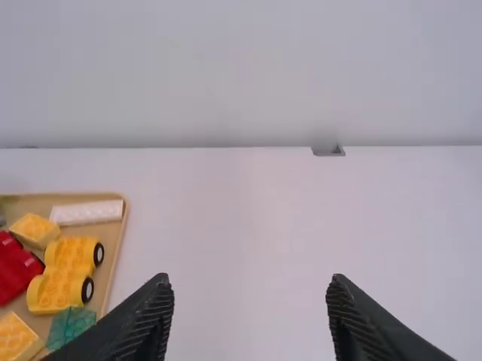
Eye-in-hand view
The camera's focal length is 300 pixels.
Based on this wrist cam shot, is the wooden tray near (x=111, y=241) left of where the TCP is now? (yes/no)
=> Yes.
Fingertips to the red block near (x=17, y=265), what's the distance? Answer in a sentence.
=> The gap is 37.0 centimetres.
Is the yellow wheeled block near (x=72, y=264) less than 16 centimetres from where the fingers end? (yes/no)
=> No.
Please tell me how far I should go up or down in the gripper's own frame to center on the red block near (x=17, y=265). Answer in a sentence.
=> Move 16.4 centimetres down.
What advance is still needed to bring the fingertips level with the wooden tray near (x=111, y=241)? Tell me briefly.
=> Around 25.5 centimetres forward.
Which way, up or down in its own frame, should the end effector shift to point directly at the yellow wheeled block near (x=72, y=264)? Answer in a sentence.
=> It's down in the gripper's frame.
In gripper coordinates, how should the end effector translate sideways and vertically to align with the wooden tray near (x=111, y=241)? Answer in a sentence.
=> Move 18.6 centimetres left and 17.6 centimetres down.
